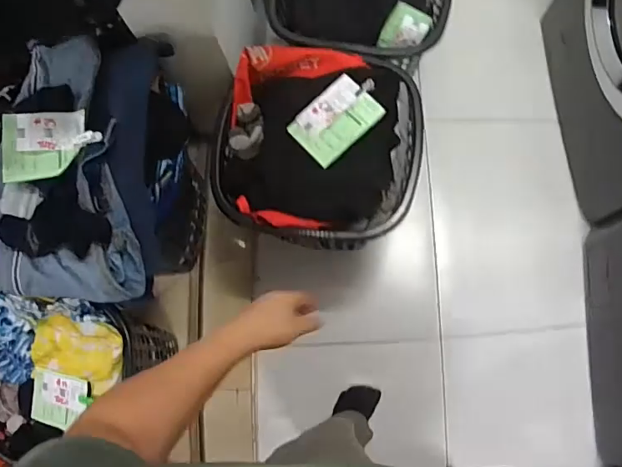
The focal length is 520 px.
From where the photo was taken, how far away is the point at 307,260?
1294 mm

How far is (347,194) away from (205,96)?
0.342 metres

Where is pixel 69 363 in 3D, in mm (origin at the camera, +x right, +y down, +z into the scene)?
(-451, 239, 860)

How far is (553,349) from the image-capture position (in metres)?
1.252

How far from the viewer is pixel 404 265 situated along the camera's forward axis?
1279 mm

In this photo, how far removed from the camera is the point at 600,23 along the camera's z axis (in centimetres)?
103.2

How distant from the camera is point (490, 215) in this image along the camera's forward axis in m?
1.320

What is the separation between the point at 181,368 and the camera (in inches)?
17.11

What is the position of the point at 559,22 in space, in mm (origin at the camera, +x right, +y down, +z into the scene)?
(695, -601, 1249)

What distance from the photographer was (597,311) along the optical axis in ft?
3.723

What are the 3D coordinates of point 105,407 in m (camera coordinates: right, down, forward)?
(-0.166, 0.138, 0.370)

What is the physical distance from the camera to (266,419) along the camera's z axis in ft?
3.991

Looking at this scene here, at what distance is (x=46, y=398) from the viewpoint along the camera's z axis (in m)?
0.858
